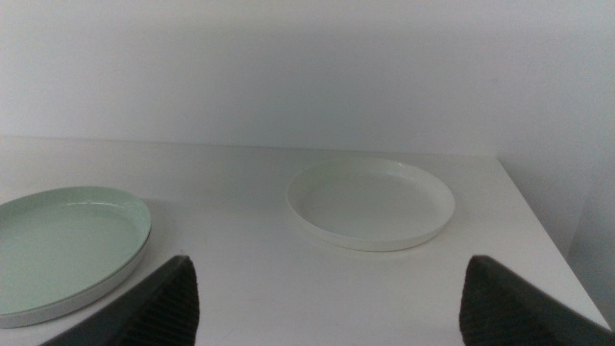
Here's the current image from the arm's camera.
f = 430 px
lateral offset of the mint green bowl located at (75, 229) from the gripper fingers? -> Approximately 242 mm left.
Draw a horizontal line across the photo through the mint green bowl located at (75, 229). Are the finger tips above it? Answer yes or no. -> No.
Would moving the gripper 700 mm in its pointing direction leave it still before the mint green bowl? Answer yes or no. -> no
